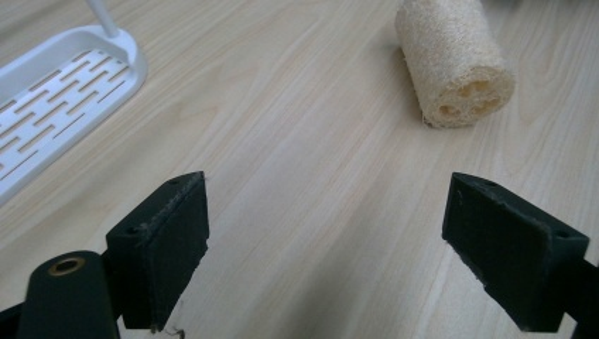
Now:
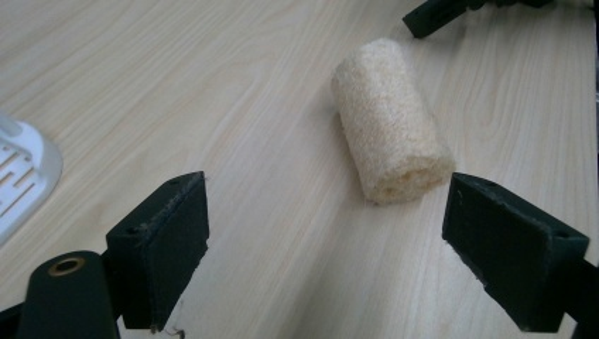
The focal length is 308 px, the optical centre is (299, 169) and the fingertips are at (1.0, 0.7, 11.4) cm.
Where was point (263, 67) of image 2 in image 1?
[328, 8]
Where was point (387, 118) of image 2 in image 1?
[454, 35]
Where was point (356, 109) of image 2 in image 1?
[422, 32]
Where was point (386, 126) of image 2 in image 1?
[452, 42]
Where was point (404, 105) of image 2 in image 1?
[472, 25]
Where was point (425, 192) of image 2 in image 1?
[479, 119]
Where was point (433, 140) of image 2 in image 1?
[497, 55]
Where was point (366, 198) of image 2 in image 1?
[423, 115]
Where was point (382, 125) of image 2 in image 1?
[448, 41]
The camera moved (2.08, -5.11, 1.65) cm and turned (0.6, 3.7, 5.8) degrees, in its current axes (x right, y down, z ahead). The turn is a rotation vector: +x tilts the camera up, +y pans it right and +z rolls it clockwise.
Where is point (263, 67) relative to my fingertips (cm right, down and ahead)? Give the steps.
In image 1: (328, 8)
Lens distortion: small
Without the rotation = (328, 8) rotated by (-0.6, -3.7, -5.8) degrees = (292, 11)
Parallax in y = 11 - 67 = -56 px
Pixels from centre = 11 - 169 = -158 px
Depth = (focal length * move down - pixels from centre * move ahead) / parallax = (308 * (-5.11) - (-158) * 1.65) / (-56) = (-1573.88 - (-260.7)) / (-56) = -1313.18 / (-56) = 23.4 cm
Right of the camera = (x - centre x) * depth / focal length = (263 - 299) * 23.4 / 308 = -2.7 cm
Down from the camera = (y - centre y) * depth / focal length = (67 - 169) * 23.4 / 308 = -7.7 cm
Offset = (right, down, depth) - fingertips = (-2.7, -7.7, 23.4) - (1.0, 0.7, 11.4) = (-3.7, -8.4, 12.0) cm
Between the fingers? no
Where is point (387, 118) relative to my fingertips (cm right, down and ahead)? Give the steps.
In image 1: (454, 35)
Lens distortion: small
Without the rotation = (454, 35) rotated by (-0.6, -3.7, -5.8) degrees = (416, 29)
Parallax in y = 29 - 118 = -89 px
Pixels from centre = 29 - 169 = -140 px
Depth = (focal length * move down - pixels from centre * move ahead) / parallax = (308 * (-5.11) - (-140) * 1.65) / (-89) = (-1573.88 - (-231)) / (-89) = -1342.88 / (-89) = 15.1 cm
Right of the camera = (x - centre x) * depth / focal length = (387 - 299) * 15.1 / 308 = 4.3 cm
Down from the camera = (y - centre y) * depth / focal length = (118 - 169) * 15.1 / 308 = -2.5 cm
Offset = (right, down, depth) - fingertips = (4.3, -2.5, 15.1) - (1.0, 0.7, 11.4) = (3.3, -3.2, 3.7) cm
Between the fingers? no
